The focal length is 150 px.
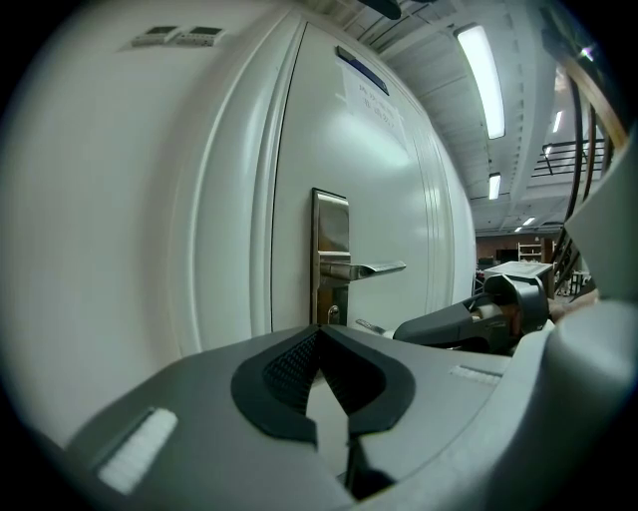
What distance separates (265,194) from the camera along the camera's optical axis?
17.9 cm

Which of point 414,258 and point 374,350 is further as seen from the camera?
point 414,258

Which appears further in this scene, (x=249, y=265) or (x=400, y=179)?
(x=400, y=179)

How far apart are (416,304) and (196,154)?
23.67 inches

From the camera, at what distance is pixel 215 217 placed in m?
0.140

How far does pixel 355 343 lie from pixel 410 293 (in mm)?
414

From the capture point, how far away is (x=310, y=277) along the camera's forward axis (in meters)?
0.219

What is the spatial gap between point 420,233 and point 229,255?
520 millimetres

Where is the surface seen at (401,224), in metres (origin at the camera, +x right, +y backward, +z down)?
(0.218, -0.366, -0.077)

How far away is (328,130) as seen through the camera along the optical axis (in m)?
0.242

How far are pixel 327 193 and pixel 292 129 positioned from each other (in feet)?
0.401

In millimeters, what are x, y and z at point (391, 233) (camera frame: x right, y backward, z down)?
(173, -338, -48)

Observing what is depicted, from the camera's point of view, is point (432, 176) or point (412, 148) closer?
point (412, 148)

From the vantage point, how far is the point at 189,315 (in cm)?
11.9

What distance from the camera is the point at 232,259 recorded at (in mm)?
153

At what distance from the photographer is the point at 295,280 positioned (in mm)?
207

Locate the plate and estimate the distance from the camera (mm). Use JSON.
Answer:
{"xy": [330, 225], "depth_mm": 231}

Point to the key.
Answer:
[371,326]

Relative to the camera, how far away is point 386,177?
1.103 ft
